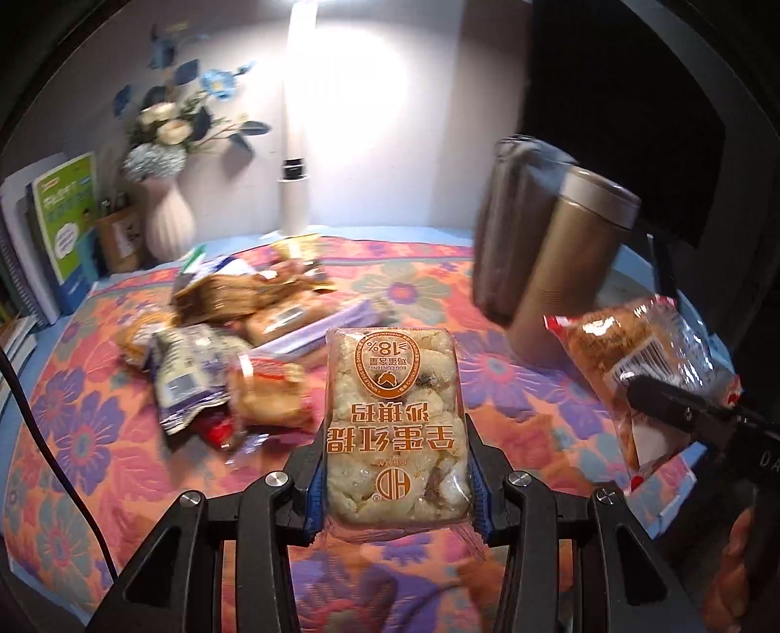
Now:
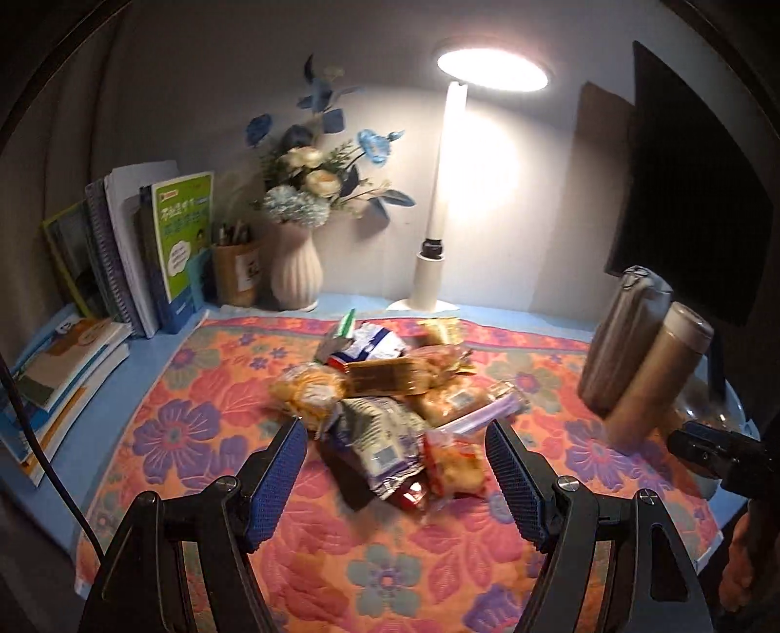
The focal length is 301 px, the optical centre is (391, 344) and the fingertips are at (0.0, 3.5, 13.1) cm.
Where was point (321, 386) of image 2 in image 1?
[153, 325]
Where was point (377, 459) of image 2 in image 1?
[171, 390]
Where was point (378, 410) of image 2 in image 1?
[180, 336]
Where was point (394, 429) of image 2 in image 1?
[196, 355]
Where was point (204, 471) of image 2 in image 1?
[69, 430]
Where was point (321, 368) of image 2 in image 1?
[161, 308]
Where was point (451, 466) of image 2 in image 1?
[253, 392]
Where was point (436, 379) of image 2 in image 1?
[261, 296]
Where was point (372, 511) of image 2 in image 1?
[187, 453]
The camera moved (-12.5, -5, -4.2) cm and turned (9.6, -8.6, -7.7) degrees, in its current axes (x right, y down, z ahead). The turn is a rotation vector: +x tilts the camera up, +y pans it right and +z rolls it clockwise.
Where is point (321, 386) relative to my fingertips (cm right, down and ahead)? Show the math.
Match in image 1: (153, 325)
Lens distortion: too large to triangulate
Depth ~ 30.3 cm
Right of the camera ~ -7.2 cm
Down from the camera ~ 4.3 cm
From the fingertips = (right, down, depth) - fingertips = (-7.2, 4.3, 30.3) - (0.0, 3.5, 13.1) = (-7.2, 0.8, 17.2) cm
Between the fingers? no
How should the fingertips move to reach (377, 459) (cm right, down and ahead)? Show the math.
Match in image 1: (171, 390)
Lens distortion: too large to triangulate
Depth ~ 22.8 cm
Right of the camera ~ -1.2 cm
Down from the camera ~ 9.2 cm
From the fingertips = (right, down, depth) - fingertips = (-1.2, 9.2, 22.8) - (0.0, 3.5, 13.1) = (-1.2, 5.7, 9.7) cm
Between the fingers? no
